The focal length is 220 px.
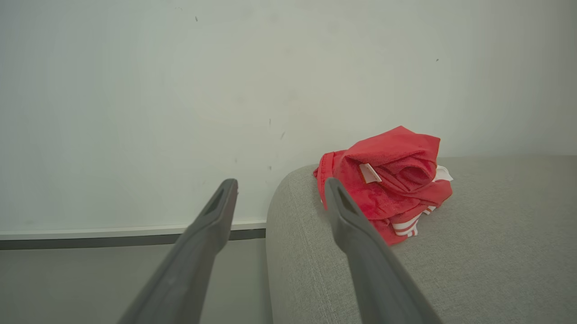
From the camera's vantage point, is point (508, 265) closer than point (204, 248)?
No

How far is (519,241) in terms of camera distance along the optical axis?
24.2 cm

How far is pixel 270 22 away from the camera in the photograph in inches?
17.27

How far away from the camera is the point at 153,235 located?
2.060 feet

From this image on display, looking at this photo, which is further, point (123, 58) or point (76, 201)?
point (76, 201)

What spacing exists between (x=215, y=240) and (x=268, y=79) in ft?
1.555

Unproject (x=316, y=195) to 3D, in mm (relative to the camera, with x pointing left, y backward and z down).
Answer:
(-43, -346, 27)

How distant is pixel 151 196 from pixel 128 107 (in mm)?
232

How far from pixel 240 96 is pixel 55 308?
0.649 metres

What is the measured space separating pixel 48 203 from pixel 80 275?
0.206 metres

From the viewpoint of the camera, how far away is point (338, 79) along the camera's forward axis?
0.510m

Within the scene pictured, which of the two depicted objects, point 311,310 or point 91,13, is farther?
point 91,13

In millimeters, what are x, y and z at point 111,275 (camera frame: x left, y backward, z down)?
(463, -551, 253)

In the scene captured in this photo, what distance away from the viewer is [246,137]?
0.543m

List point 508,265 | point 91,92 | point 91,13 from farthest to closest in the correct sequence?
point 91,92 > point 91,13 > point 508,265

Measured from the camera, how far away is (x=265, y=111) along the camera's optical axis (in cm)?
52.2

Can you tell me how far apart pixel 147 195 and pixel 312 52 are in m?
0.543

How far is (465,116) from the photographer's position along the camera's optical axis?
59.7 cm

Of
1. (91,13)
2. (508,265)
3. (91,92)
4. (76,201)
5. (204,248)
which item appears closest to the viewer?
(204,248)

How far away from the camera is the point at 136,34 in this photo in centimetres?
41.7

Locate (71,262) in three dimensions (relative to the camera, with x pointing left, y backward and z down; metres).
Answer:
(0.596, -0.571, 0.230)

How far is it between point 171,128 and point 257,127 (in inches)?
7.89

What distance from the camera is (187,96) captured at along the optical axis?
48.2cm
